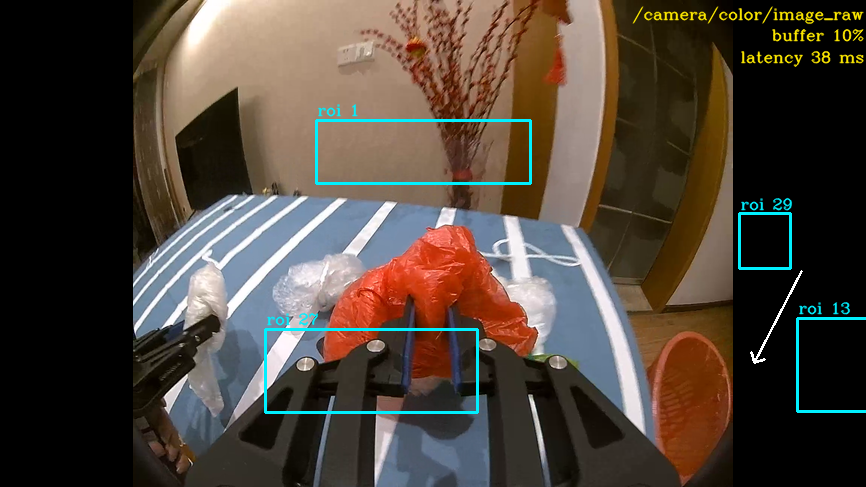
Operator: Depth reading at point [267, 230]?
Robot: The depth is 41.4 cm.
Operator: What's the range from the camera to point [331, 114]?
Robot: It's roughly 79.5 cm from the lens.
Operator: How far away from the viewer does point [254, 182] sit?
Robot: 106.7 cm.
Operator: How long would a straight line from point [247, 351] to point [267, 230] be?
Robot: That's roughly 31.4 cm.
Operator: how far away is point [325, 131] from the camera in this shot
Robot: The camera is 83.9 cm from point [325, 131].
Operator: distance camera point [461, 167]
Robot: 52.4 cm.
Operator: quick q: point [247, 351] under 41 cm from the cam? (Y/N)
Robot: Y.
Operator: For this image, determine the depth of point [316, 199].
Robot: 53.8 cm.
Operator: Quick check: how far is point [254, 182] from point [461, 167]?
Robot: ~129.4 cm
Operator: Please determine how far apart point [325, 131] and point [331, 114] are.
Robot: About 8.1 cm.
